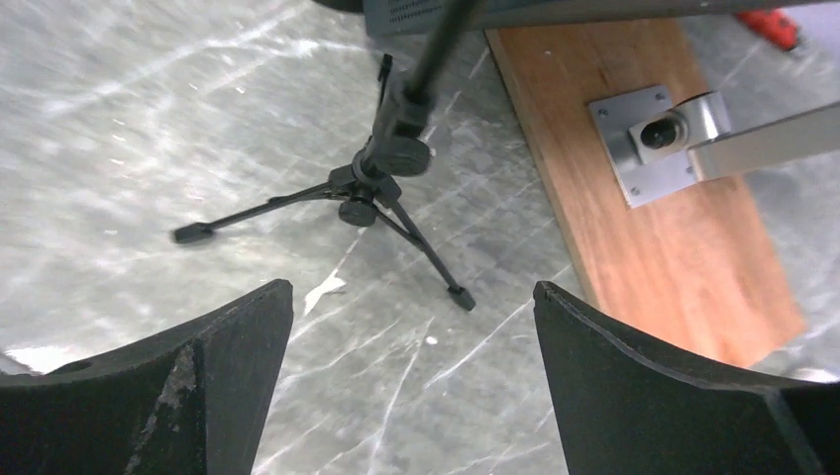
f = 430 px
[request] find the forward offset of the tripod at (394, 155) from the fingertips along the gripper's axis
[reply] 4.6 centimeters
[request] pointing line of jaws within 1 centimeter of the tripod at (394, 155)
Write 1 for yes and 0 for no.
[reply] 0
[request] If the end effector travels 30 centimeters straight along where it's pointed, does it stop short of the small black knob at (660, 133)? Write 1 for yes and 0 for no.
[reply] 0
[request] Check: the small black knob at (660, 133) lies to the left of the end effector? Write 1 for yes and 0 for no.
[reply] 0
